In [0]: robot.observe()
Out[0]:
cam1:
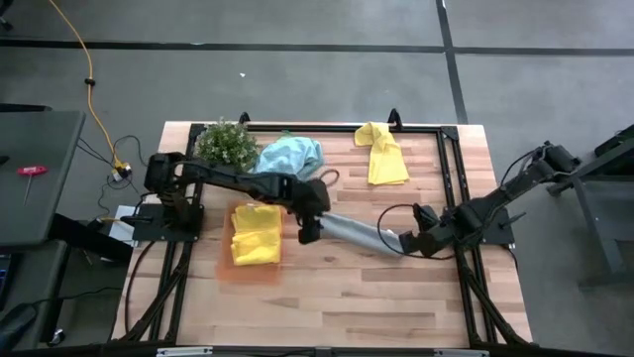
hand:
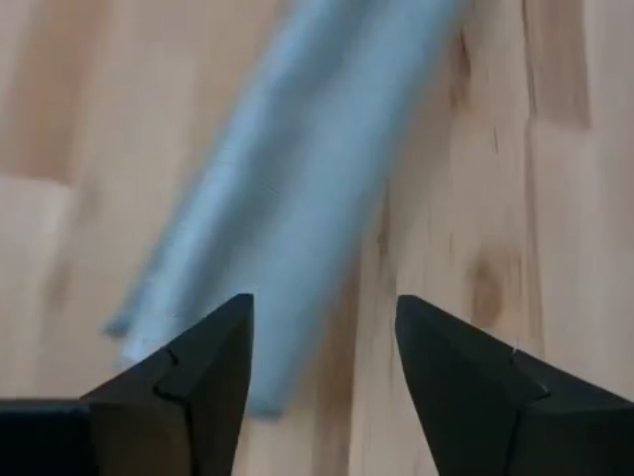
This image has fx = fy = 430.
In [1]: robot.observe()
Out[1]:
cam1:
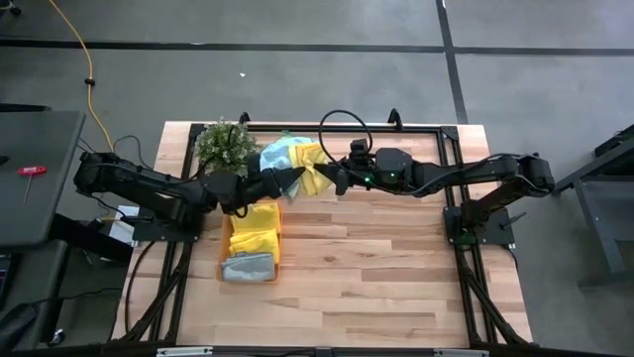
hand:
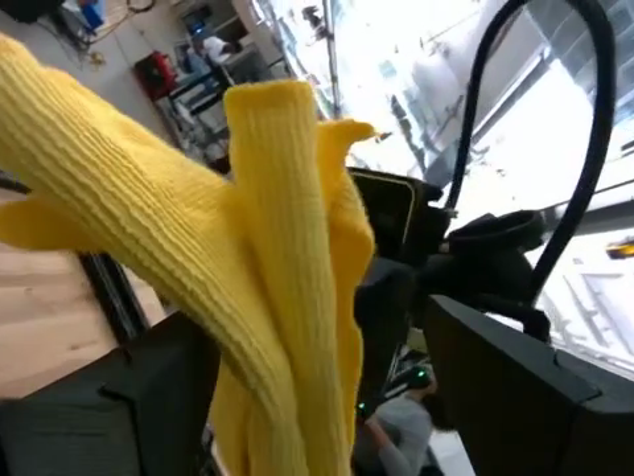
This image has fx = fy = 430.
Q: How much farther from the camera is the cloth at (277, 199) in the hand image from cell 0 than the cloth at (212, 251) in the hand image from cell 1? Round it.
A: 4 inches
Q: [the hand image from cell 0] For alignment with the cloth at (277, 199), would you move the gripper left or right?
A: left
